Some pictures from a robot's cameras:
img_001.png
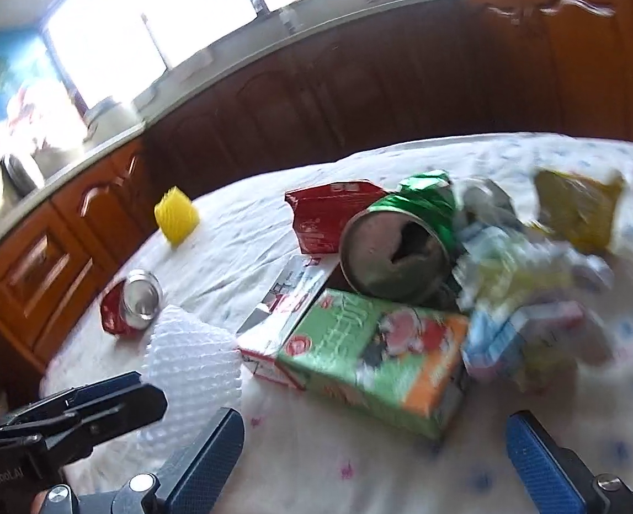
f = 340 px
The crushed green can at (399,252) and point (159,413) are 5 inches apart.
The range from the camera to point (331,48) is 46 inches.
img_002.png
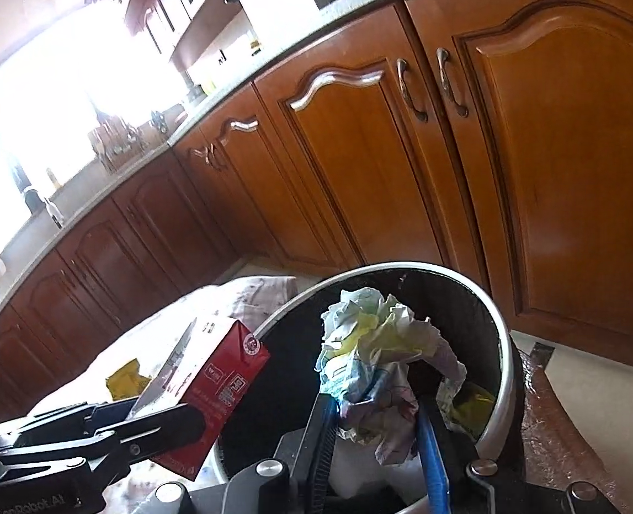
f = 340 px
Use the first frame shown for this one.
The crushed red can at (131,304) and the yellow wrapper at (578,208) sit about 16 inches from each other.
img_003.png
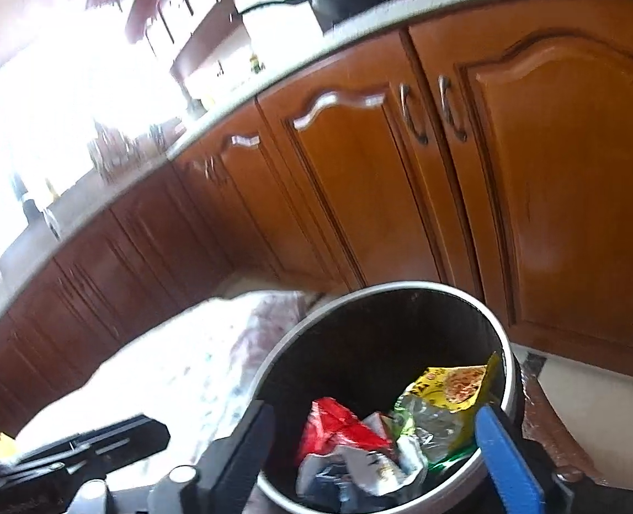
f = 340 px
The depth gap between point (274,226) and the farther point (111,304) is 9 inches.
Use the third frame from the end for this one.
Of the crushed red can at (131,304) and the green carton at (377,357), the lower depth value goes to the green carton.
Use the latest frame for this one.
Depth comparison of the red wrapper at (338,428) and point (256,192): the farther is point (256,192).
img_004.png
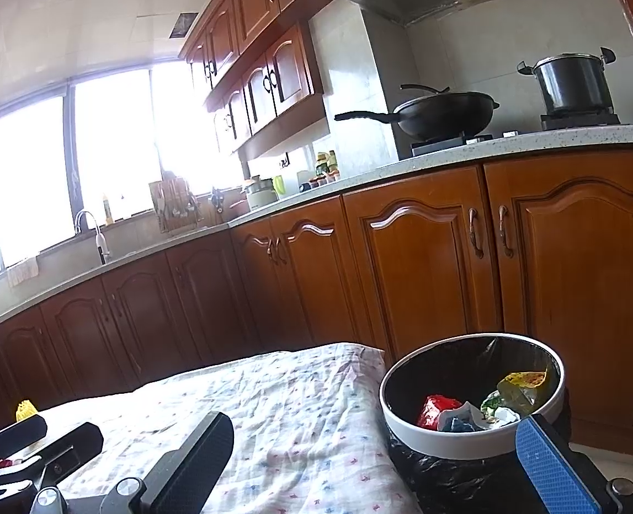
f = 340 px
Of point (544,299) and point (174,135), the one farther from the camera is point (174,135).
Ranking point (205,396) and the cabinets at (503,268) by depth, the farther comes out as the cabinets at (503,268).
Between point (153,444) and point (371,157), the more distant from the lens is point (371,157).
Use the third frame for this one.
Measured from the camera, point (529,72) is 13 inches away.
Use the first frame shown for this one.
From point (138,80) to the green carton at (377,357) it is 89 inches.
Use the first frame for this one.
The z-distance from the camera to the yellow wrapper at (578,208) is 6 inches.
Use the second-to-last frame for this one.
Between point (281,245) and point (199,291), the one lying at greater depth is point (199,291).
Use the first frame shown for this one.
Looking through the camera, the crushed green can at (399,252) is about 6 inches away.
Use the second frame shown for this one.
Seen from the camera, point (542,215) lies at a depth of 17 inches.
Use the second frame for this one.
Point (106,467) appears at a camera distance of 4 inches.
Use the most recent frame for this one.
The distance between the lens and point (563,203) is 20 inches.
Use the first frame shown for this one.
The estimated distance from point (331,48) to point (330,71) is 4 inches.
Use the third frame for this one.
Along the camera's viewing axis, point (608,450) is 15 inches out.
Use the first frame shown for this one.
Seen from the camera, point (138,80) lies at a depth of 66 inches.
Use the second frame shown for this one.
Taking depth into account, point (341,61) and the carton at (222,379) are 22 inches apart.
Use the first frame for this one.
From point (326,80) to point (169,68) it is 42 inches.
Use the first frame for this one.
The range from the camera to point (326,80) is 49 inches.
